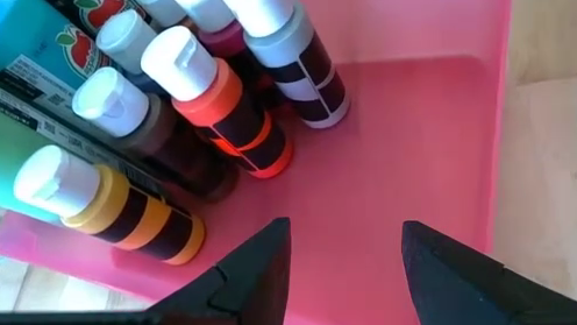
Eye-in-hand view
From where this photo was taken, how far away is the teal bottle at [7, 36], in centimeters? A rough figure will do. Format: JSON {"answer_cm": 17}
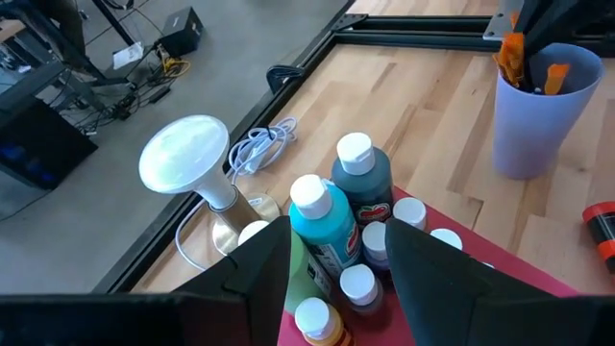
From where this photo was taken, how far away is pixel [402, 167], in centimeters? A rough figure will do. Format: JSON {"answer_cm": 41}
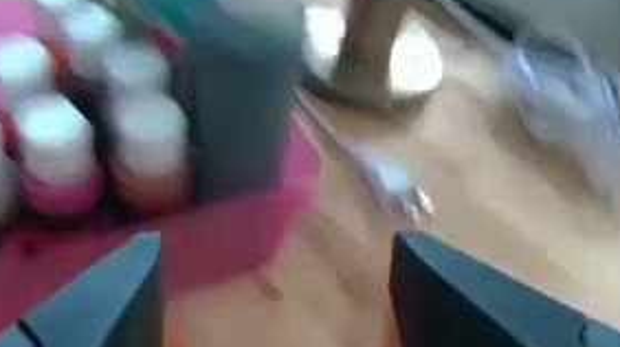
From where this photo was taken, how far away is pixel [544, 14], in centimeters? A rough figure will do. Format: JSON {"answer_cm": 227}
